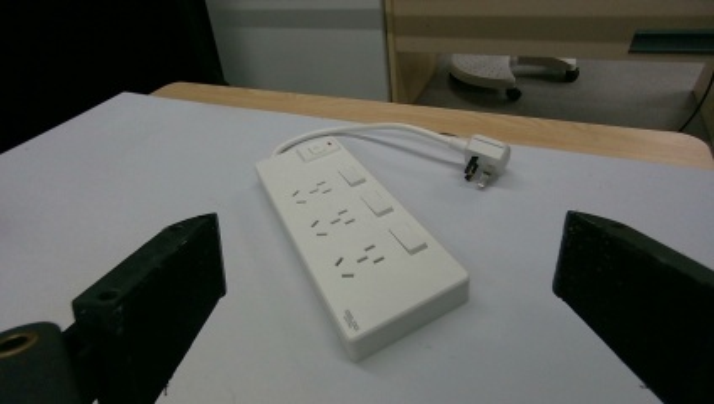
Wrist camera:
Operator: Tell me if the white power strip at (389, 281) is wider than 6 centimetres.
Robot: Yes.
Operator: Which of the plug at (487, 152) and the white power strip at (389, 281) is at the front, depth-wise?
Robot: The white power strip.
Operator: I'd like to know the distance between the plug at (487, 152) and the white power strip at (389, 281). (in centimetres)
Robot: 15 centimetres.
